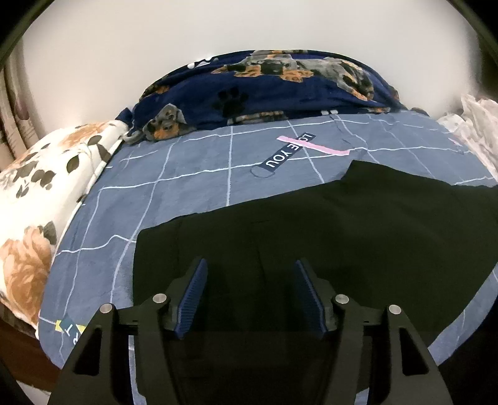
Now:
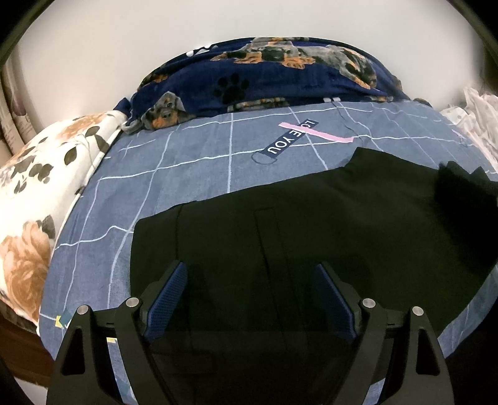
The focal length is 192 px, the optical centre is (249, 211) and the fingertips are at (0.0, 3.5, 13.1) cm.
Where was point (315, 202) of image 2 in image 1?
[311, 215]
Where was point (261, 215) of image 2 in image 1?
[258, 227]
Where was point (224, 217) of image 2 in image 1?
[224, 229]
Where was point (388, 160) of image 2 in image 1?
[383, 171]
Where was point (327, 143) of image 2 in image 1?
[324, 156]
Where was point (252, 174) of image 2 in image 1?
[251, 187]
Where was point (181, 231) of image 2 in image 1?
[181, 241]
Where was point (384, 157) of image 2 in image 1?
[379, 169]
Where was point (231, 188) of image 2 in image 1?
[230, 201]
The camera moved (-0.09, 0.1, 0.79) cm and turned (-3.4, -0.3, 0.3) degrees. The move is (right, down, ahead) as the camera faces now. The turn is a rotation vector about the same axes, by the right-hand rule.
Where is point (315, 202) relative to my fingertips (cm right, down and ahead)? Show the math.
Same point in image 1: (311, 215)
Lens distortion: small
Without the rotation = (311, 215) rotated by (3.4, 0.3, -0.3) degrees = (312, 203)
Shift in x = 312 - 315 = -3 px, too small to triangulate
Depth by eye ≈ 16.5 cm
Right of the camera ≈ 5.9 cm
Down from the camera ≈ -0.7 cm
From the fingertips = (right, down, depth) - fingertips = (5.9, -0.7, 16.5) - (0.0, 3.5, 13.1) = (5.9, -4.2, 3.4) cm
If I closed now, would that point be between the fingertips? no
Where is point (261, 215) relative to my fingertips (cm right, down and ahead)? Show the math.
Same point in image 1: (258, 227)
Lens distortion: small
Without the rotation = (258, 227) rotated by (3.4, 0.3, -0.3) degrees = (259, 216)
Shift in x = 259 - 261 = -2 px, too small to triangulate
Depth by eye ≈ 15.8 cm
Right of the camera = (x - centre x) · depth / focal length = (261 - 249) · 15.8 / 192 = 1.0 cm
Down from the camera = (y - centre y) · depth / focal length = (215 - 211) · 15.8 / 192 = 0.3 cm
From the fingertips = (right, down, depth) - fingertips = (1.0, 0.3, 15.8) - (0.0, 3.5, 13.1) = (1.0, -3.2, 2.7) cm
If I closed now, would that point be between the fingertips? no
